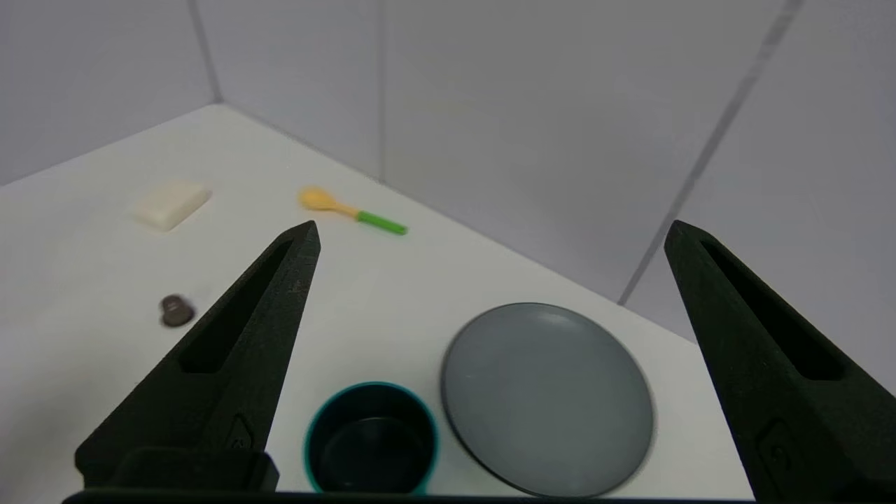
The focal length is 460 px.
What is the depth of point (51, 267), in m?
0.53
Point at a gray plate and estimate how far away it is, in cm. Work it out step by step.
Location: (546, 394)
Edges: (455, 339), (640, 462)
Span in the image = √((640 - 455)² + (462 - 339)²) = 222 px
Physical span ≈ 22.8 cm
Depth = focal length · physical span / span in the image = 460 · 22.8 / 222 = 47.2 cm
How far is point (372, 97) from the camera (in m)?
0.66
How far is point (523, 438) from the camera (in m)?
0.46
